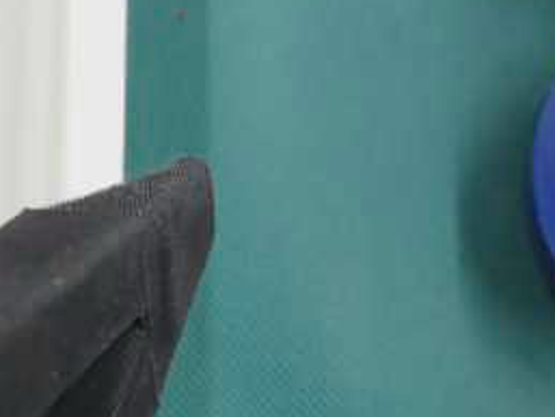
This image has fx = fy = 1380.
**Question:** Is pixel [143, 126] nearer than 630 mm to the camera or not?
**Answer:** yes

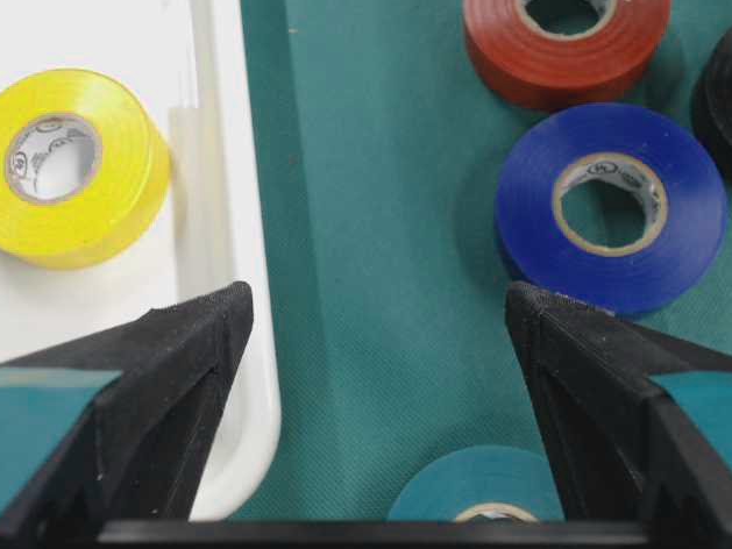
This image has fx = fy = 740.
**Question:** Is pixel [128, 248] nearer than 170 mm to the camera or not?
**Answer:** no

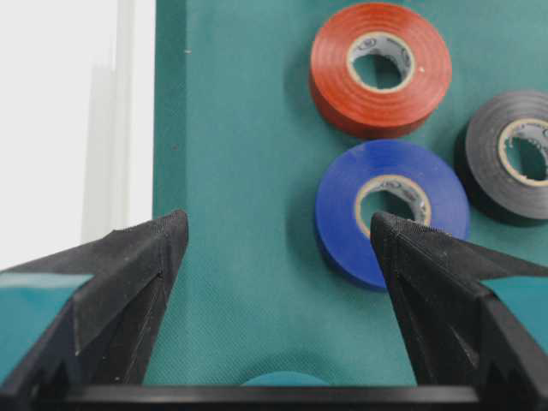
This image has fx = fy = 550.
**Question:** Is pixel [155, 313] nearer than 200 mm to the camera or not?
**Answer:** yes

